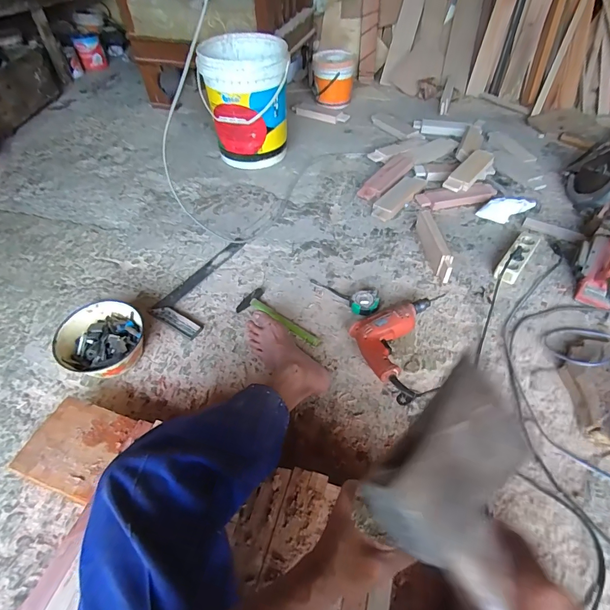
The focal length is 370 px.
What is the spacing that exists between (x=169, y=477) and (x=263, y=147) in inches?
48.90

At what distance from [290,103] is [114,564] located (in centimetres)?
189.4

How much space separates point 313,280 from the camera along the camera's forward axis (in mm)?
1028

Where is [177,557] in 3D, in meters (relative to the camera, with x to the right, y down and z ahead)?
(-0.137, 0.272, 0.402)

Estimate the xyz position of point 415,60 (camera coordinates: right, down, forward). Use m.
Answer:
(0.566, -1.248, 1.906)

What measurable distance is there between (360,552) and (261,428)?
296mm

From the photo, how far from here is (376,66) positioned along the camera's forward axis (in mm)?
1976

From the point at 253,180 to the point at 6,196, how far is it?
87.5 cm

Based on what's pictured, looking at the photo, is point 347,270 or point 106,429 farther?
point 347,270

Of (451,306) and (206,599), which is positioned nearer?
(206,599)

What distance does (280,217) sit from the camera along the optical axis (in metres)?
1.223

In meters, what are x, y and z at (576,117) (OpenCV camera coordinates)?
(1.141, -0.785, 1.566)

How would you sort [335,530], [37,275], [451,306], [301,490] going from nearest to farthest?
[335,530]
[301,490]
[451,306]
[37,275]

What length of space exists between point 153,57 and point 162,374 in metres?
1.601

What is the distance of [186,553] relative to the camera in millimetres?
409

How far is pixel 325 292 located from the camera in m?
1.000

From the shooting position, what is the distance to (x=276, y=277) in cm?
104.3

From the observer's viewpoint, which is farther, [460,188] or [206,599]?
[460,188]

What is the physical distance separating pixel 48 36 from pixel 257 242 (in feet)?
6.297

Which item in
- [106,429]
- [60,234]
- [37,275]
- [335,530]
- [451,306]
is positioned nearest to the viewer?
[335,530]

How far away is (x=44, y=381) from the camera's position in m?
0.840

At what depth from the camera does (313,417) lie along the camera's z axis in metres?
0.790

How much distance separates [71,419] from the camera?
732 millimetres
